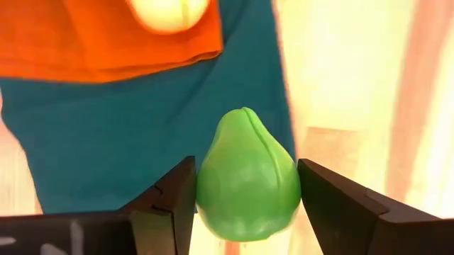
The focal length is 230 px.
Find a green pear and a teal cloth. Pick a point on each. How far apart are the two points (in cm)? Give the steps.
Green pear: pixel (247, 176), depth ≈ 9.4 cm
Teal cloth: pixel (128, 134), depth ≈ 18.7 cm
Difference across the image ≈ 8.9 cm
Depth difference = 18.7 - 9.4 = 9.3 cm
Straight-line distance = sqrt(difference across the image^2 + depth difference^2) = sqrt(8.9^2 + 9.3^2) = 12.9 cm
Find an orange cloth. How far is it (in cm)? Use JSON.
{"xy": [106, 42], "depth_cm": 16.2}
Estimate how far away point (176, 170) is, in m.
0.090
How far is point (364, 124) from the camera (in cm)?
18.3
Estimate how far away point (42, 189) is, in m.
0.199
